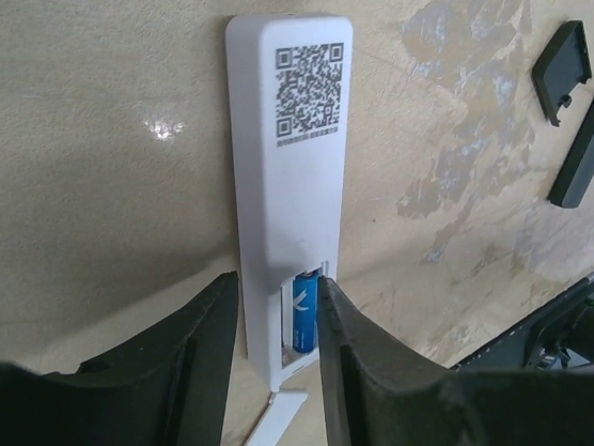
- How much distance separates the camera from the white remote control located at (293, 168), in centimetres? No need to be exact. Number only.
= 13
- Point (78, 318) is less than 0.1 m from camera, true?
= No
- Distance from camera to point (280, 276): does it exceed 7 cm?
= Yes
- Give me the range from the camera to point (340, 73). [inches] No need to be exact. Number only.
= 5
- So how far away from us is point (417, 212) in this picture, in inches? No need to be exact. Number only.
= 9
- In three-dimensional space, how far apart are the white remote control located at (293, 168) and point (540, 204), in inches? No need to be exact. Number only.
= 11
